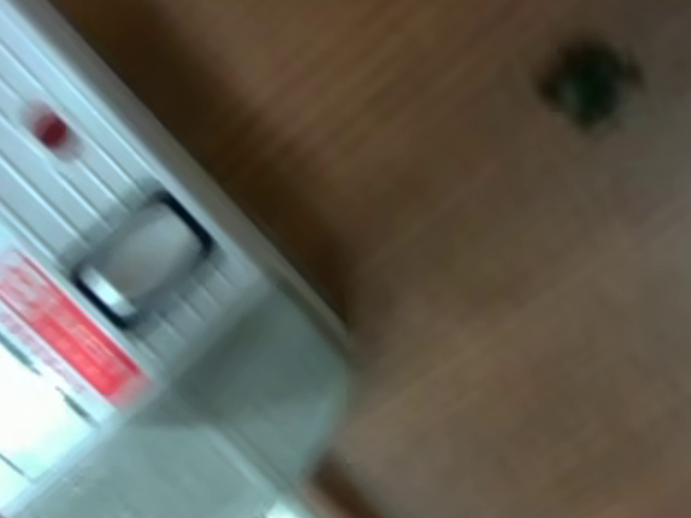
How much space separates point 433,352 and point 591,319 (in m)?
0.03

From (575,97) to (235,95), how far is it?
6.0 cm

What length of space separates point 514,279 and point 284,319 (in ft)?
0.15

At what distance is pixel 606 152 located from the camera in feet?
0.43

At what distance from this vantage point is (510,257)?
0.14m

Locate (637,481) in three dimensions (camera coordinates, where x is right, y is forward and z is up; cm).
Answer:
(6.2, 14.9, -4.8)

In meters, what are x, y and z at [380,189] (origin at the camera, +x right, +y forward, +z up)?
(0.006, 0.132, 0.013)

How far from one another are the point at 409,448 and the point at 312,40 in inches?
3.25

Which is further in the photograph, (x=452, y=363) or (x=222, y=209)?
(x=452, y=363)

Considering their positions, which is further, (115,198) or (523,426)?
(523,426)

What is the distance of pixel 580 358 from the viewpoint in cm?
14.2

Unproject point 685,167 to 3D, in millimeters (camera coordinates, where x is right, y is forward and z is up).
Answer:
(62, 131, 17)

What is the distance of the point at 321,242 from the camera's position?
13.5 cm

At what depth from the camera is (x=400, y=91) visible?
0.13m

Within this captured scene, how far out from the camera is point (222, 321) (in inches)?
4.59

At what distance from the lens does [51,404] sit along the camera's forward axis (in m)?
0.12

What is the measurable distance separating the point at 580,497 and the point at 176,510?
85 millimetres

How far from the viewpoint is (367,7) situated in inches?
4.86

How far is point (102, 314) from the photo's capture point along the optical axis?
0.11m

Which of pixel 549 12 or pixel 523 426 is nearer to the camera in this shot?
pixel 549 12

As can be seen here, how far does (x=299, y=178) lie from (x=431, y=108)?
0.088ft
